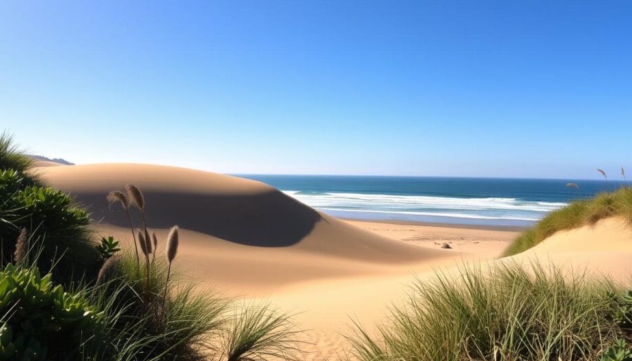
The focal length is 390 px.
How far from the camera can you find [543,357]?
2.21m

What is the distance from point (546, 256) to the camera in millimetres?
7209

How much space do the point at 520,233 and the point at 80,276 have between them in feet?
45.8

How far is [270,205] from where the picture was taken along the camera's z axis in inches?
747

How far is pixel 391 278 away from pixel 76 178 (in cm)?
1349

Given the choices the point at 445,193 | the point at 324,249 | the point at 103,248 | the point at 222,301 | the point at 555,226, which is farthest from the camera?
the point at 445,193

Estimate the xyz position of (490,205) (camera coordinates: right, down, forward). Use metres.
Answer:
(21.42, 3.05, 47.72)

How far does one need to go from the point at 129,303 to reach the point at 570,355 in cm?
312

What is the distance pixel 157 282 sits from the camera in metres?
3.52

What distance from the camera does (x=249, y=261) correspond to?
12.3 metres

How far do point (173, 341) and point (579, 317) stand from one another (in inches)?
107

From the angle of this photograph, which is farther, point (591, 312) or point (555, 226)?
point (555, 226)

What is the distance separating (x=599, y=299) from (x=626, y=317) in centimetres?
28

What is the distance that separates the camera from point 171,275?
4040 mm

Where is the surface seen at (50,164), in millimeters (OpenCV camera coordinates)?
(-21971, -1344, 31881)

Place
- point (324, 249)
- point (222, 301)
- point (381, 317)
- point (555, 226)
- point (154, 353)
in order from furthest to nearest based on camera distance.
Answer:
point (324, 249) → point (555, 226) → point (381, 317) → point (222, 301) → point (154, 353)

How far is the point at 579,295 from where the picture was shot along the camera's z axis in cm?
291

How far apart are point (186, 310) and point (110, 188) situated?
14.4 meters

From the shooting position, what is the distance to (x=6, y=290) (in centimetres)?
170

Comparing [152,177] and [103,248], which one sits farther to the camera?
[152,177]

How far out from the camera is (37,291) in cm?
176

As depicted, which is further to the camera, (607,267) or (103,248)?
(607,267)

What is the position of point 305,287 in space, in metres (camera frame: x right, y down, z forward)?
(-0.29, 2.83, 10.20)
